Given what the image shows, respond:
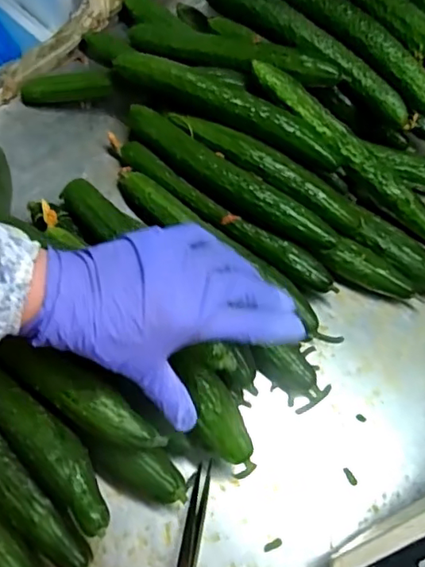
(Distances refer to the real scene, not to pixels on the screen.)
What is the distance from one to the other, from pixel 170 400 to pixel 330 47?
38.0cm

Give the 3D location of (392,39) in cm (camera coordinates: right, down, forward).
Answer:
(16.9, -23.2, 53.1)

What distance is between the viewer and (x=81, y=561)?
399 millimetres

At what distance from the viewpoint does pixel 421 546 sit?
393 mm

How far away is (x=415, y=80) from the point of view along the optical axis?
0.526 metres

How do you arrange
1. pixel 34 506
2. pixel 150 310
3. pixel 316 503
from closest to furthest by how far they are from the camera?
pixel 150 310 < pixel 34 506 < pixel 316 503

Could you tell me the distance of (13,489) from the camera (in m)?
0.411

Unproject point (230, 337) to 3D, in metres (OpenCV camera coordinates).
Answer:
(0.011, 0.034, 0.373)

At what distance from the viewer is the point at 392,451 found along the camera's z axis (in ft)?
1.593

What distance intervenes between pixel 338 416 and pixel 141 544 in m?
0.189

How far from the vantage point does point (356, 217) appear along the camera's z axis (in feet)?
1.708

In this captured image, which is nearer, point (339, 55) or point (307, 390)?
point (307, 390)

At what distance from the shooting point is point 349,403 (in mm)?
500

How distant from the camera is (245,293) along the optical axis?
1.267 feet

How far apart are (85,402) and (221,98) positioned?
298 millimetres

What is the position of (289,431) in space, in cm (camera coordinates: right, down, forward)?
(6.3, 12.2, 49.0)

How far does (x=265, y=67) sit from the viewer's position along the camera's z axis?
53.2 cm

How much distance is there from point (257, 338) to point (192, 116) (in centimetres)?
26.8

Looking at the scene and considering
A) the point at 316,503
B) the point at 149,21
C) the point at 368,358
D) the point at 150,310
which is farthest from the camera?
the point at 149,21

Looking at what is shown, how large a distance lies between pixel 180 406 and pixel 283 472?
12.6 centimetres

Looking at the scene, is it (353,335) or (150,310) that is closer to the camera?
(150,310)

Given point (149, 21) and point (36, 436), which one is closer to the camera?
point (36, 436)

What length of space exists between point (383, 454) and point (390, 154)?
285 millimetres
